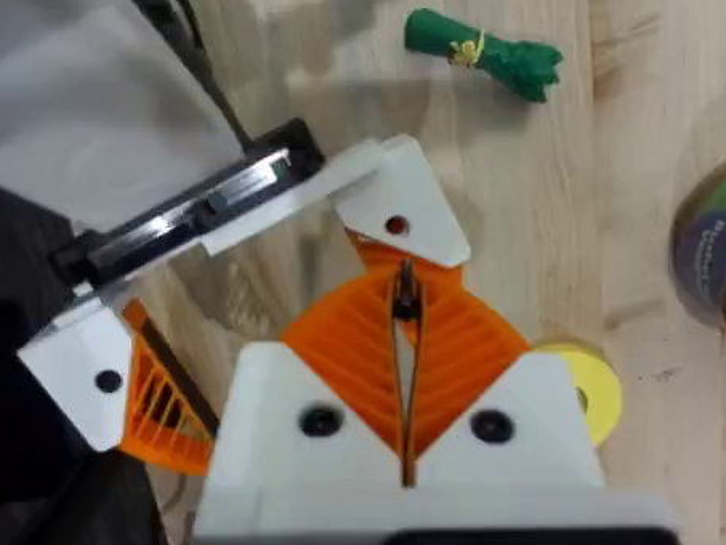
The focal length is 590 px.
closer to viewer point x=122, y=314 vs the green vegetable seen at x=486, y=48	Point x=122, y=314.
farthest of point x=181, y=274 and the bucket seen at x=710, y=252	Point x=181, y=274.
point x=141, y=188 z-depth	7.4 inches.
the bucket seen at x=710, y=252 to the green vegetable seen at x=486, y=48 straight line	7.3 inches.
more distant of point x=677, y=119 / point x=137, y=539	Point x=137, y=539.
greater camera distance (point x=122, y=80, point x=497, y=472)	Point x=122, y=80.
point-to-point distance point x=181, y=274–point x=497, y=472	13.3 inches.
